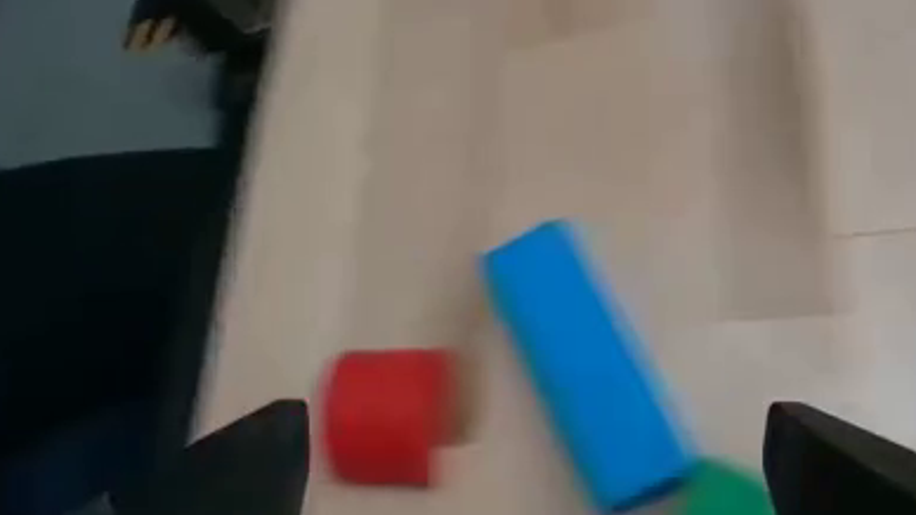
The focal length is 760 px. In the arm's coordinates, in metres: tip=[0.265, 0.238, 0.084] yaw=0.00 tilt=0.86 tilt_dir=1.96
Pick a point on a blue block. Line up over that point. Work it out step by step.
Blue block: pixel (598, 386)
Spot straight below the gripper: (643, 501)
Offset right in the picture ~ -0.008 m
Offset up in the picture ~ 0.027 m
Picture right, in the arm's axes = (cos(yaw), sin(yaw)) = (cos(0.00), sin(0.00)) = (1.000, 0.000)
Picture up, in the arm's axes = (-sin(yaw), cos(yaw)) = (0.000, 1.000)
Move = offset right * picture right + offset up * picture up = -0.008 * (1.000, 0.000) + 0.027 * (0.000, 1.000) = (-0.008, 0.027) m
New position = tip + move = (0.265, 0.238) + (-0.008, 0.027) = (0.257, 0.265) m
Distance to move = sqrt((-0.008)**2 + 0.027**2) = 0.028 m
Lined up before the move (within 0.02 m)? 0.028 >= 0.02, so no
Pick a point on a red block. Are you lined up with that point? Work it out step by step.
Red block: pixel (390, 395)
Spot straight below the gripper: (643, 501)
Offset right in the picture ~ -0.060 m
Offset up in the picture ~ 0.028 m
Picture right, in the arm's axes = (cos(yaw), sin(yaw)) = (cos(0.00), sin(0.00)) = (1.000, 0.000)
Picture up, in the arm's axes = (-sin(yaw), cos(yaw)) = (0.000, 1.000)
Move = offset right * picture right + offset up * picture up = -0.060 * (1.000, 0.000) + 0.028 * (0.000, 1.000) = (-0.060, 0.028) m
New position = tip + move = (0.265, 0.238) + (-0.060, 0.028) = (0.205, 0.266) m
Distance to move = sqrt((-0.060)**2 + 0.028**2) = 0.066 m
Lined up (within 0.02 m)? 0.066 >= 0.02, so no
